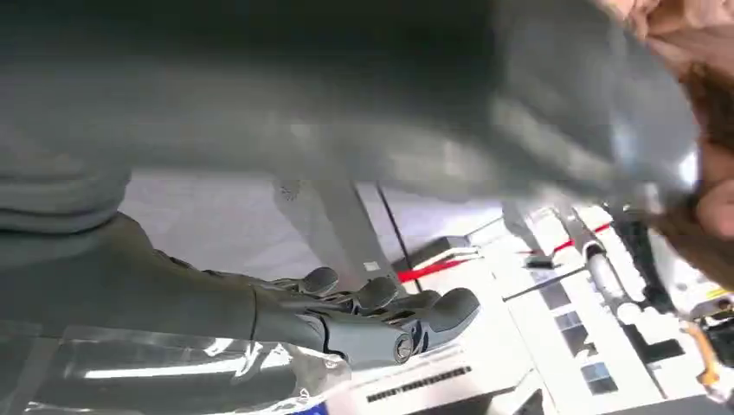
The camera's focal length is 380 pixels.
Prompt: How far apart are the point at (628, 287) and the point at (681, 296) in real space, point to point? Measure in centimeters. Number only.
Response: 26.9

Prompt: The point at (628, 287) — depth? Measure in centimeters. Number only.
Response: 152.3

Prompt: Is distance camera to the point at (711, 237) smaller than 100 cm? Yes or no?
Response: yes

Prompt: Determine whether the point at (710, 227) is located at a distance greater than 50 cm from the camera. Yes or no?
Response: yes

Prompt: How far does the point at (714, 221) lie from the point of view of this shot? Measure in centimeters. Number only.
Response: 65.3

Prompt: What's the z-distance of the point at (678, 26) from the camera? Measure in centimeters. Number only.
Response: 71.7

